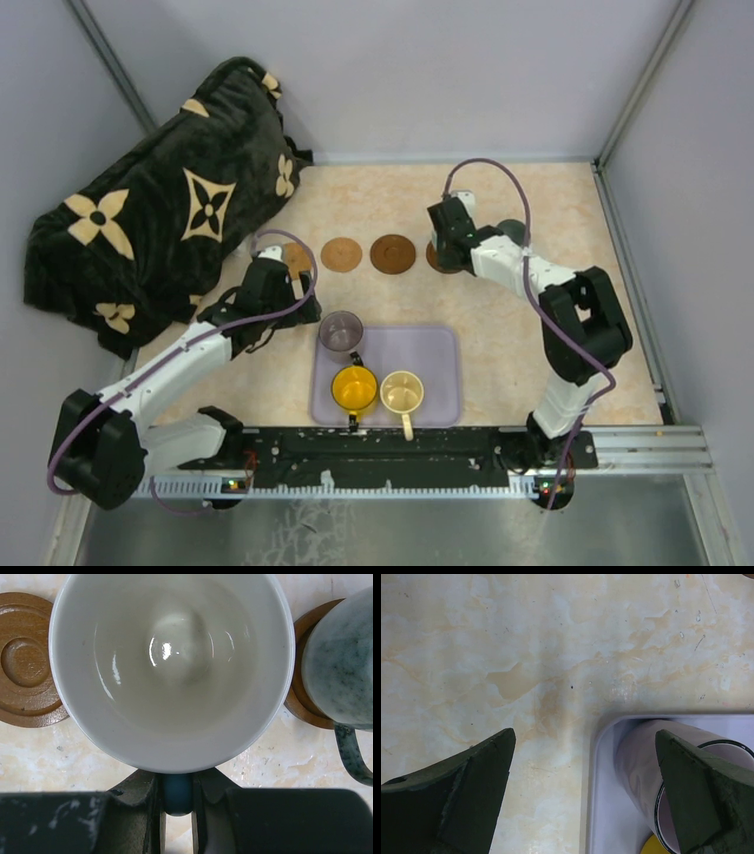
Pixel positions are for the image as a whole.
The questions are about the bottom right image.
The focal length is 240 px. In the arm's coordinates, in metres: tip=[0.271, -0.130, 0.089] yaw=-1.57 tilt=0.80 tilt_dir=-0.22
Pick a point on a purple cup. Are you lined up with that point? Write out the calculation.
Purple cup: pixel (642, 766)
Spot straight below the gripper: (568, 717)
Gap right in the picture ~ 0.049 m
Gap up in the picture ~ -0.031 m
Picture right, in the arm's axes = (cos(yaw), sin(yaw)) = (cos(-1.57), sin(-1.57)) = (0.001, -1.000)
Picture up, in the arm's axes = (-sin(yaw), cos(yaw)) = (1.000, 0.001)
Move = gap right * picture right + gap up * picture up = 0.049 * (0.001, -1.000) + (-0.031) * (1.000, 0.001) = (-0.031, -0.049) m
Goal = tip + move = (0.271, -0.130) + (-0.031, -0.049) = (0.240, -0.179) m
Length of the move = sqrt((-0.031)**2 + (-0.049)**2) = 0.058 m
Lined up (within 0.02 m)? 0.058 >= 0.02, so no
